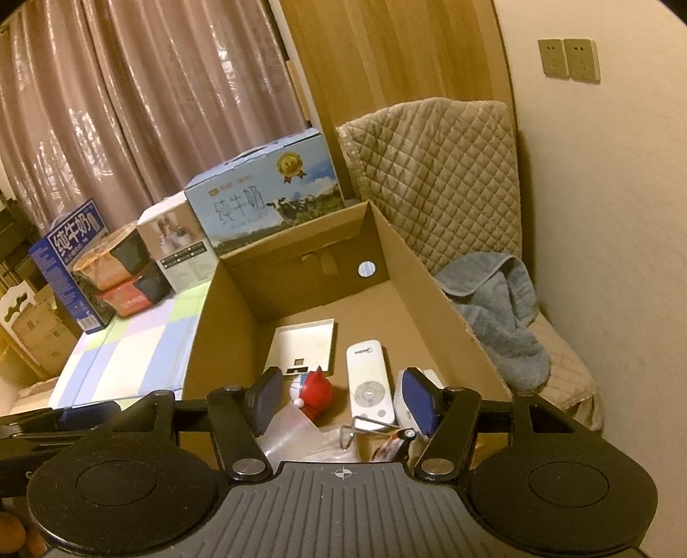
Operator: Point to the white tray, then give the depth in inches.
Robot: (303, 346), 16.2 inches
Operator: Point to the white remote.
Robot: (369, 389)
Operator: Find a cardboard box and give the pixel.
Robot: (434, 288)
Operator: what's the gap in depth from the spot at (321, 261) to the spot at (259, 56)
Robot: 28.2 inches
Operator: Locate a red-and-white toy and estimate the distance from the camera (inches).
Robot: (316, 393), 12.0 inches
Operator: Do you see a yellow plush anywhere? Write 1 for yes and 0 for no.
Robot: 0
